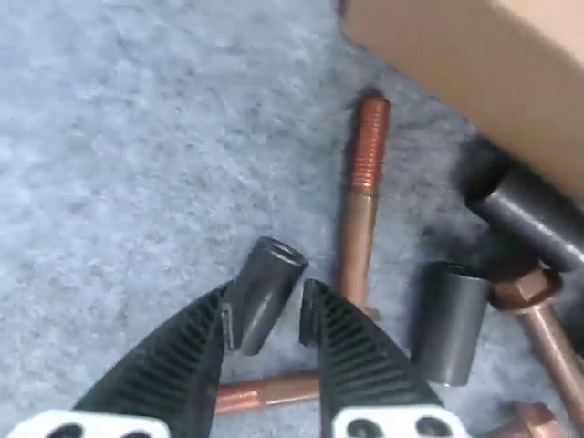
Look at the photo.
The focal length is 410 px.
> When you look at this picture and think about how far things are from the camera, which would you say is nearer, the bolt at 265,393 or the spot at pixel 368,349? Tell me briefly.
Pretty sure it's the spot at pixel 368,349.
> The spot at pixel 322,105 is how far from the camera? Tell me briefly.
It's roughly 132 mm from the lens.
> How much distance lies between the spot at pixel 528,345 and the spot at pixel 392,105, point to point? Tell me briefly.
That's roughly 90 mm.
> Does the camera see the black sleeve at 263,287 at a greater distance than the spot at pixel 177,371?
Yes.
